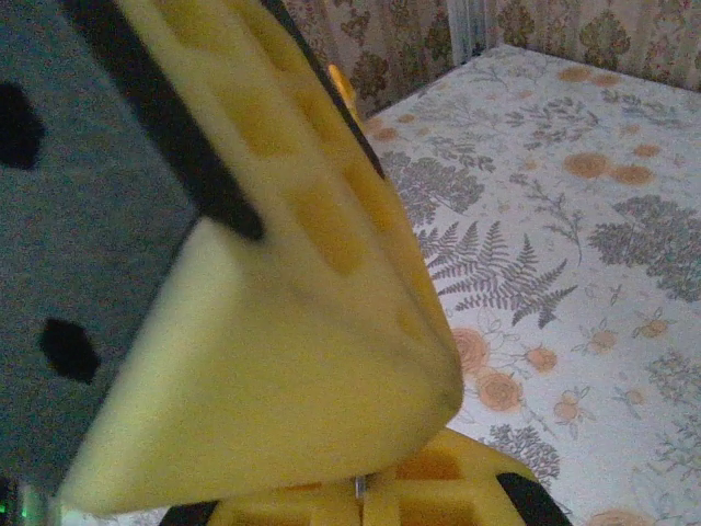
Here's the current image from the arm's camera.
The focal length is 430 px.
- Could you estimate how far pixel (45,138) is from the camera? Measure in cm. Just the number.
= 2.7
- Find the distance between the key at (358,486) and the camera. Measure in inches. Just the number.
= 2.4
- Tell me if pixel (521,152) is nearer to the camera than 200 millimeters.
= No
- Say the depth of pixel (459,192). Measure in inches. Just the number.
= 17.4
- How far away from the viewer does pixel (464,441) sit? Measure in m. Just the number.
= 0.073
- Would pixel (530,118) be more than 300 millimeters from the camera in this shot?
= Yes
